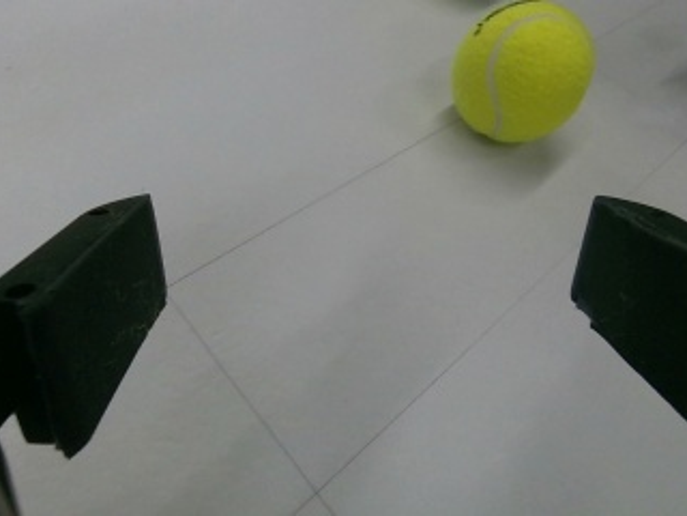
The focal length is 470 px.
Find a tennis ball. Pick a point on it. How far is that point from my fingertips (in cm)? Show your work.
Where the fingertips would meet: at (359, 237), depth ≈ 10.8 cm
Tennis ball: at (524, 63), depth ≈ 20.5 cm
Ahead = object depth − fingertip depth = 20.5 − 10.8 = 9.7 cm
Right of the fingertips ≈ 7.7 cm
Down from the fingertips ≈ -8.1 cm
Distance = √(ahead² + right² + down²) = √(9.7² + 7.7² + (-8.1)²) = 14.8 cm
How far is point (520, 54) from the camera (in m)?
0.205
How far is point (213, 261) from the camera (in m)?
0.187
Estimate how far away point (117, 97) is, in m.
0.235
